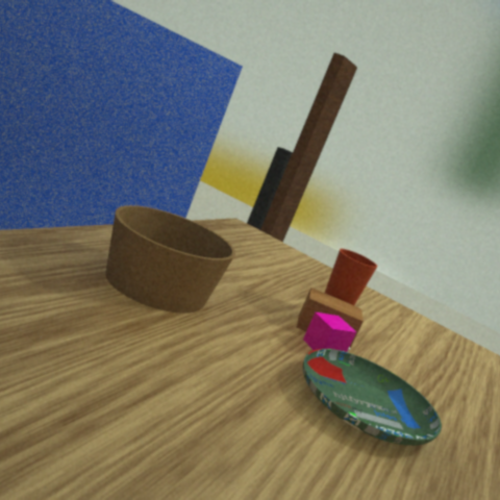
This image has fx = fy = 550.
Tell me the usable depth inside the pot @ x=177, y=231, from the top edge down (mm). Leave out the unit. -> 76
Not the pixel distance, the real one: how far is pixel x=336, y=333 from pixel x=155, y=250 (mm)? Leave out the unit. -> 267
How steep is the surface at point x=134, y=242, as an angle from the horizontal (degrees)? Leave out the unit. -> 81
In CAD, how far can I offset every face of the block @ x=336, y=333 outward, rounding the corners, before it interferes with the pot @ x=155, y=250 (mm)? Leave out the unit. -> 138
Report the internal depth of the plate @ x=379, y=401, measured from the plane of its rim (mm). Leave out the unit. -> 21
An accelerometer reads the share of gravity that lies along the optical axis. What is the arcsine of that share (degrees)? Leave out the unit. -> 15
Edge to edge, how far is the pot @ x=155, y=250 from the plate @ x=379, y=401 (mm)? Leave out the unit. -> 149
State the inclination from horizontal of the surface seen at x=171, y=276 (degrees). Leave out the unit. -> 81
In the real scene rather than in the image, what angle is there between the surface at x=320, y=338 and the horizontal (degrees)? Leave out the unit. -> 90
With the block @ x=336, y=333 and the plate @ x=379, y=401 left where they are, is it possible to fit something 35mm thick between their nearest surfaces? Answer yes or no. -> No
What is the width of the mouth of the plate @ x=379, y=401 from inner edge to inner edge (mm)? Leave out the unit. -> 171
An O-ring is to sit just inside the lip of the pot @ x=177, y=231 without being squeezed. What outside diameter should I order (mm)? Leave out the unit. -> 156
